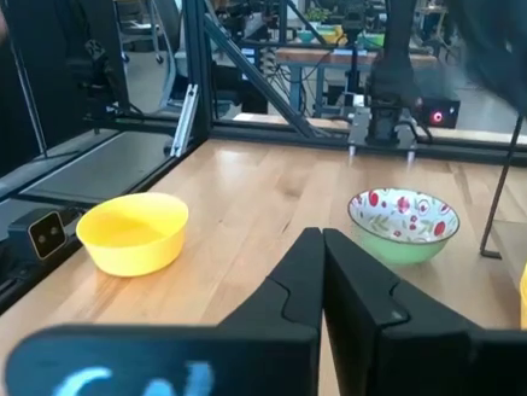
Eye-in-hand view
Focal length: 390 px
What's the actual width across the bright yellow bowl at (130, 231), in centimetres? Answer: 11.0 centimetres.
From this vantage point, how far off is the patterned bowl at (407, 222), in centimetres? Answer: 47.9 centimetres.
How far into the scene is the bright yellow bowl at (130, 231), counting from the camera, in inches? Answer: 19.1 inches.
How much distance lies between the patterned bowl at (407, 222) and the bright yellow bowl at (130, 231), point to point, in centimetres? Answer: 34.3 centimetres.
